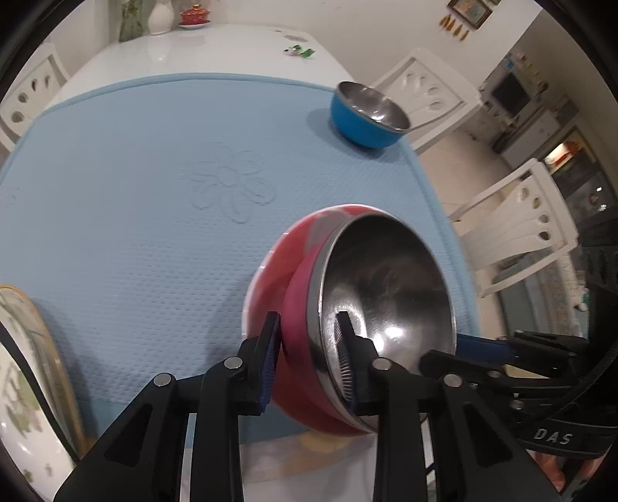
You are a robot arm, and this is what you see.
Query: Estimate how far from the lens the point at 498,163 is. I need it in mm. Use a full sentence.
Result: From where the picture was taken, the point at 498,163 is about 2932mm away.
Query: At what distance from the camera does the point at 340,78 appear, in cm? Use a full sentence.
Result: The camera is separated from the point at 340,78 by 42.4cm.
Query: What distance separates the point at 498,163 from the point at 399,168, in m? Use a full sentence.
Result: The 3D distance between the point at 498,163 and the point at 399,168 comes to 4.500m.
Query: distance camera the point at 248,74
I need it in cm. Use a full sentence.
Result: From where the picture was taken, the point at 248,74 is about 32.3cm away.
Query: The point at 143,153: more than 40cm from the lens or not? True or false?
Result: false
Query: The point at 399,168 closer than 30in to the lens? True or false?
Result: true
